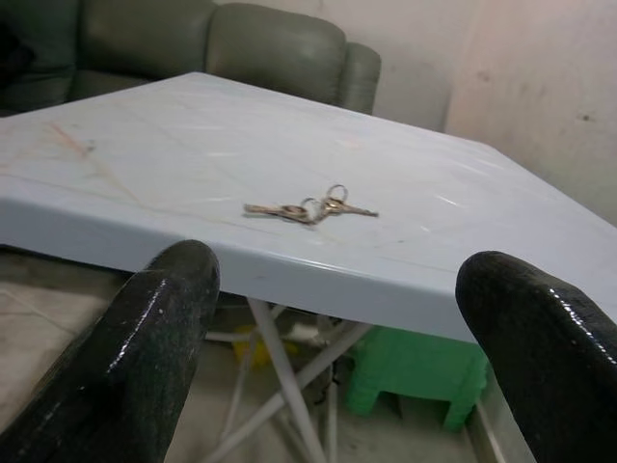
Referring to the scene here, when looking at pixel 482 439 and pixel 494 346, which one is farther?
pixel 482 439

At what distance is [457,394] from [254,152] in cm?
81.9

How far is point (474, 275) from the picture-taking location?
96 millimetres

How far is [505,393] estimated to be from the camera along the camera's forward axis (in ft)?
0.269

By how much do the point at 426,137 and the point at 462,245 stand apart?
549mm

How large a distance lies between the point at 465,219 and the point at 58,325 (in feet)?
3.629

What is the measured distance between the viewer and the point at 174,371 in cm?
7.4

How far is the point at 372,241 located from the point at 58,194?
246 mm

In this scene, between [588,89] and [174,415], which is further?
[588,89]

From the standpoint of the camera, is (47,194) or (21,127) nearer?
(47,194)

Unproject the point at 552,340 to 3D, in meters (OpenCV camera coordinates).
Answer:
(0.042, 0.020, 0.069)

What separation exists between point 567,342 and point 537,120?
119.6cm

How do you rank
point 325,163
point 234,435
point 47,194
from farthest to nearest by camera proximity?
point 234,435 → point 325,163 → point 47,194

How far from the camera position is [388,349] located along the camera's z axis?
3.004 feet

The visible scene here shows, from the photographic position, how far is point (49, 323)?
107.0cm

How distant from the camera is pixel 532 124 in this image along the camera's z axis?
1.082m

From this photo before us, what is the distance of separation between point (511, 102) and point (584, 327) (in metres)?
1.356

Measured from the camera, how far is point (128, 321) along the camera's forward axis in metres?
0.063

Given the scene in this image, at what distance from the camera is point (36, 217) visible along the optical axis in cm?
28.1

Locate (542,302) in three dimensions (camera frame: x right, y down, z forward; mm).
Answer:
(43, 14, 73)

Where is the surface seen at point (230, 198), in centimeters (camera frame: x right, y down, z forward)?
(-7.3, -2.8, 35.5)

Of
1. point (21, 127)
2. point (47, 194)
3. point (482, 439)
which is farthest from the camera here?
point (482, 439)

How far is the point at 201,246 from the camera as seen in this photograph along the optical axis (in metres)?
0.100
